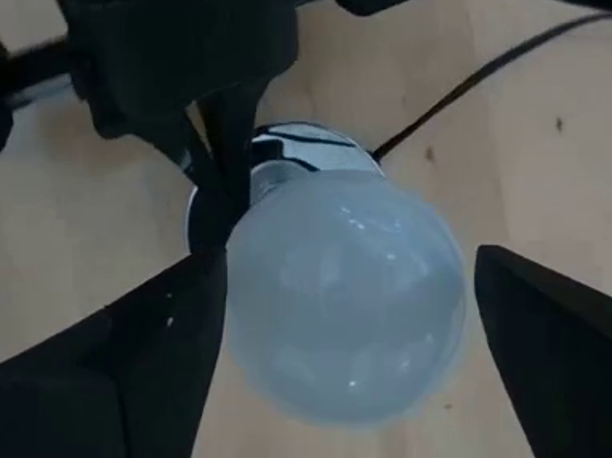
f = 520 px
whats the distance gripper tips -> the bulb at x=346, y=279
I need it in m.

0.006

